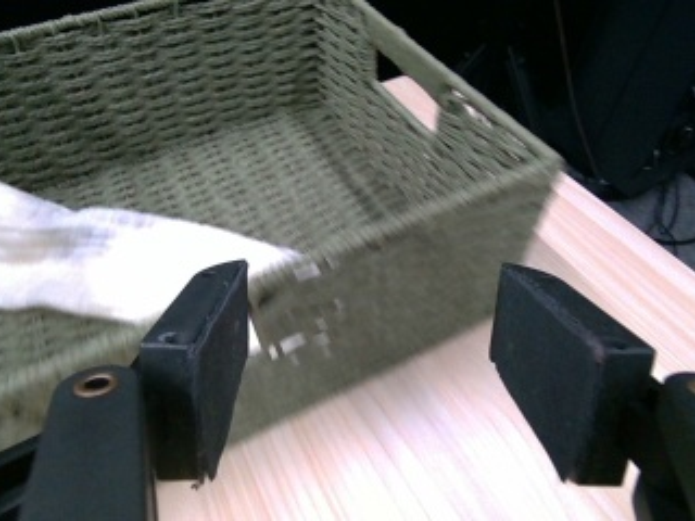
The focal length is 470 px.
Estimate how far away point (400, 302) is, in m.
0.228
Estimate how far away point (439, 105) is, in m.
0.273
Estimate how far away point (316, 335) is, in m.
0.213
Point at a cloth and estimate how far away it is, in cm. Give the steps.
Pixel: (20, 255)
Endpoints: (89, 316), (112, 210)
Size in pixels = √((112 − 89)² + (316 − 210)²) = 108 px
Physical size ≈ 7.1 cm
Distance from the camera = focal length × physical size ÷ size in pixels = 470 × 7.1 ÷ 108 = 30.9 cm
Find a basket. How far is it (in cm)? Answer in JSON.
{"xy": [198, 111], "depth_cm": 39.1}
